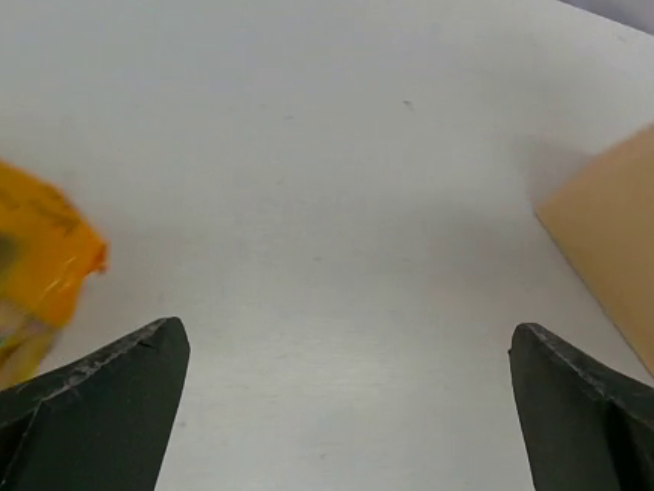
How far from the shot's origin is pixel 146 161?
414mm

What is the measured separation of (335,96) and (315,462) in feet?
0.919

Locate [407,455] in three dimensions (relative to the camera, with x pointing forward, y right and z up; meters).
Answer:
(0.416, 0.058, -0.150)

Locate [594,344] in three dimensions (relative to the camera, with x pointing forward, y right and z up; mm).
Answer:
(504, 235, -87)

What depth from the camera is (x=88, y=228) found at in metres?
0.308

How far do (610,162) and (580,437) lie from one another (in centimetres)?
40.4

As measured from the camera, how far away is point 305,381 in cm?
40.7

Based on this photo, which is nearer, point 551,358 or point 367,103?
point 551,358

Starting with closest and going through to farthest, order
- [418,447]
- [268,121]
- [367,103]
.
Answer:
[418,447] → [268,121] → [367,103]

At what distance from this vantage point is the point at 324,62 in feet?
1.604

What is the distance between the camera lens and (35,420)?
88 millimetres

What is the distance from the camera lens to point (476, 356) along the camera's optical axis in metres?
0.458

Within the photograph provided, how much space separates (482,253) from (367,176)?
4.58 inches

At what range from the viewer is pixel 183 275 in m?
0.400

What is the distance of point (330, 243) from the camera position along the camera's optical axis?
444mm

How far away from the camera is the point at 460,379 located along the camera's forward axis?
448mm

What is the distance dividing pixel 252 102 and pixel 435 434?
0.282 m

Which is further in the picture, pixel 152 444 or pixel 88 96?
pixel 88 96

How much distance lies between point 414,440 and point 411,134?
0.808ft

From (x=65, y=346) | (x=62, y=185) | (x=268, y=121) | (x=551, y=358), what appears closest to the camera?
(x=551, y=358)

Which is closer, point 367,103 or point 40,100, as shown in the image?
point 40,100

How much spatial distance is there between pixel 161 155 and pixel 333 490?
256 millimetres

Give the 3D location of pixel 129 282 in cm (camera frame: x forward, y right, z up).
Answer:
(38.6, -12.5, -2.4)
